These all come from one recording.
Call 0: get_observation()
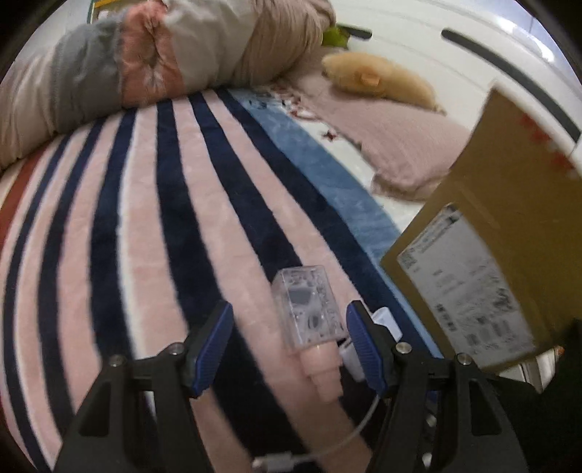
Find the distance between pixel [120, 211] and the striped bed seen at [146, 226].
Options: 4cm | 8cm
4cm
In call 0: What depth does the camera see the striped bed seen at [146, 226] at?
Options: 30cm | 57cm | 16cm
16cm
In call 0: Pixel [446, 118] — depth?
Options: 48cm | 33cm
33cm
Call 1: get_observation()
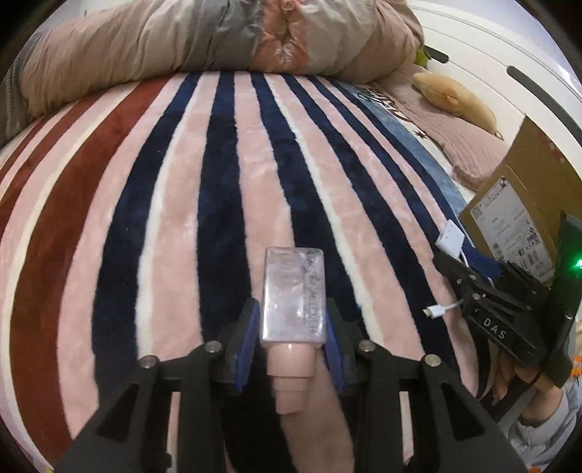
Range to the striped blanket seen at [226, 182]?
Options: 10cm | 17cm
17cm
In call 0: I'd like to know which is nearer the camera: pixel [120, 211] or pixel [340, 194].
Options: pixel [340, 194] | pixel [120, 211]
pixel [120, 211]
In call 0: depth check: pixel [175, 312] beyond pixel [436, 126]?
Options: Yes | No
No
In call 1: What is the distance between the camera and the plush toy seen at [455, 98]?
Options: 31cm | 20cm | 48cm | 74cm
31cm
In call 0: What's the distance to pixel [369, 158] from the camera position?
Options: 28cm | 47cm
28cm
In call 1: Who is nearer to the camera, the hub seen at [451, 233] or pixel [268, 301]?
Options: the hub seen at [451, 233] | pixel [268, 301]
pixel [268, 301]
